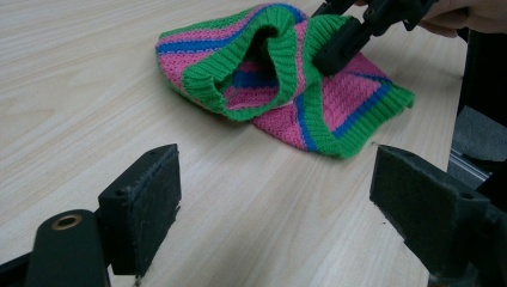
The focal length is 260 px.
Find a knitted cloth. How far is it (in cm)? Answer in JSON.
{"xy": [237, 66], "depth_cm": 18.2}
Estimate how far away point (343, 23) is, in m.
0.19
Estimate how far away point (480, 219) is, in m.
0.06
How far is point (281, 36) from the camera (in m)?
0.17
